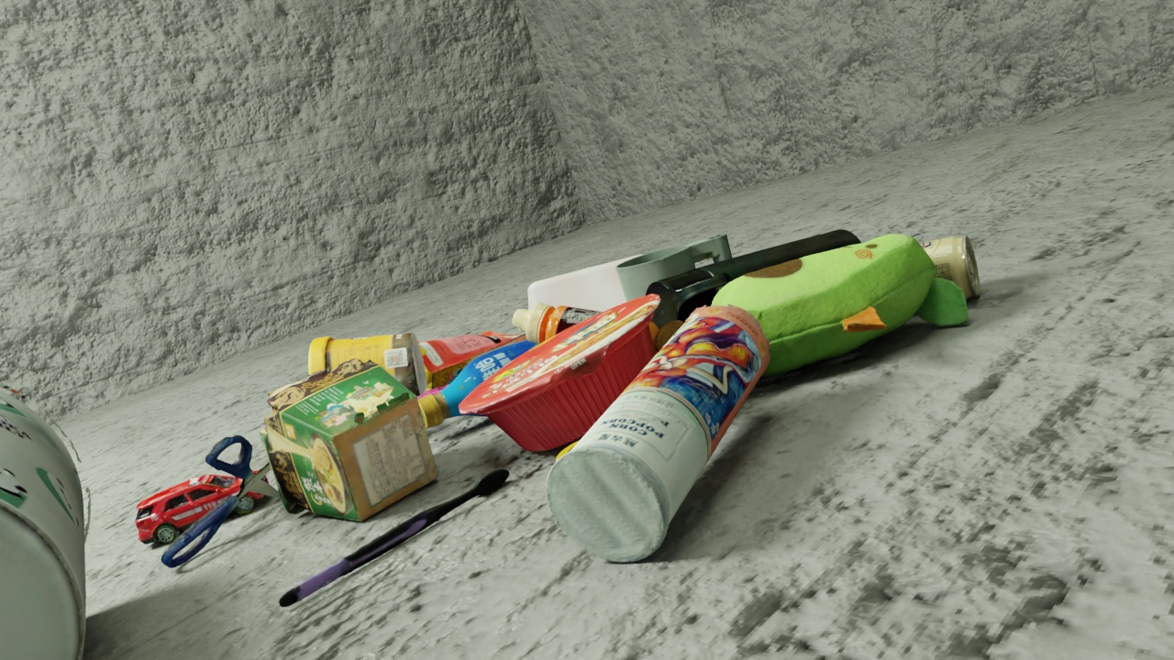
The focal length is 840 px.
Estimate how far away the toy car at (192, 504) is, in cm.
79.4
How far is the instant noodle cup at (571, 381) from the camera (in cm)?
71.2
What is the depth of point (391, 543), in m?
0.58
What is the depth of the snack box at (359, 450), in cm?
70.3
